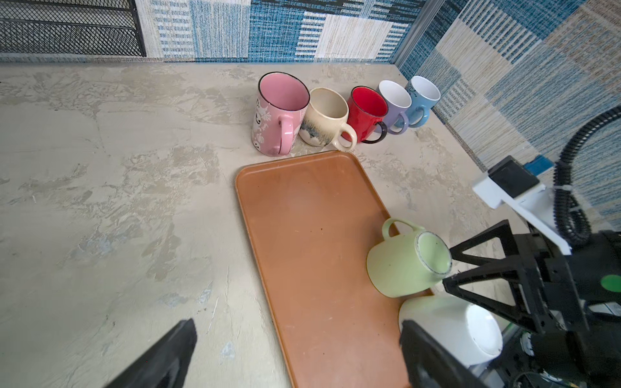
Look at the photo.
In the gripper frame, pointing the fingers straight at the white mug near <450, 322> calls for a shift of 19.2 cm right and 17.4 cm down.
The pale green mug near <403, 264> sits 26.2 cm from the gripper's fingertips.
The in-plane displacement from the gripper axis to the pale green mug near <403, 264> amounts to 15.1 cm right and 13.9 cm down.
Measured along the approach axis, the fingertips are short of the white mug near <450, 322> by 10.7 cm.
